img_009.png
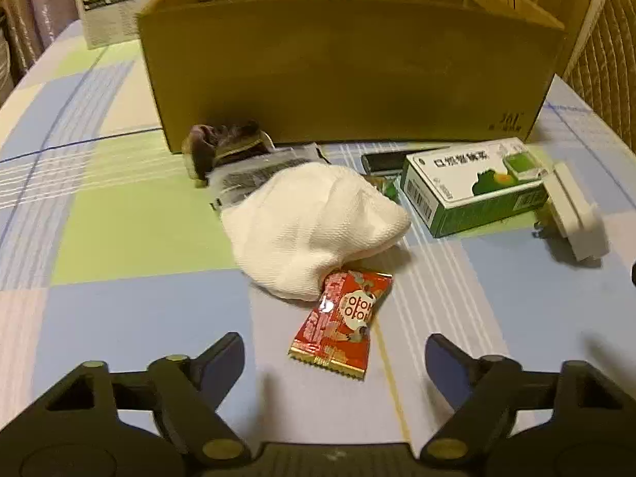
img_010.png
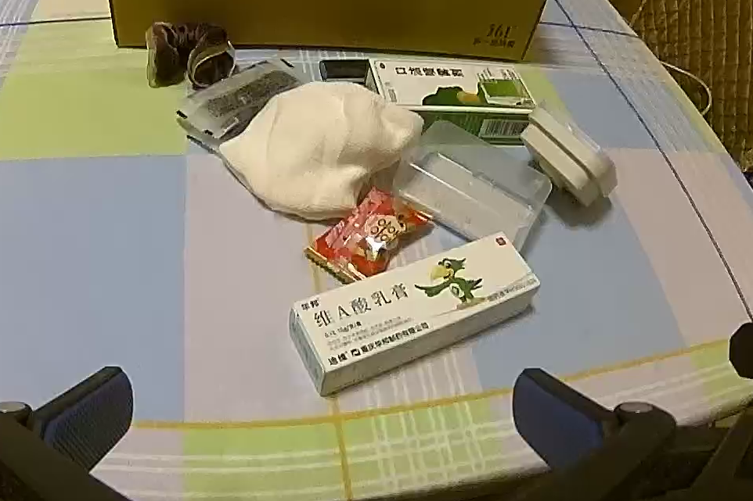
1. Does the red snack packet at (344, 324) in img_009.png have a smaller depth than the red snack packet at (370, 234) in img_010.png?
Yes
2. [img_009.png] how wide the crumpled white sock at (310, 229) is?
0.089 m
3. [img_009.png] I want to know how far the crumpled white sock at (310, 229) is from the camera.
0.210 m
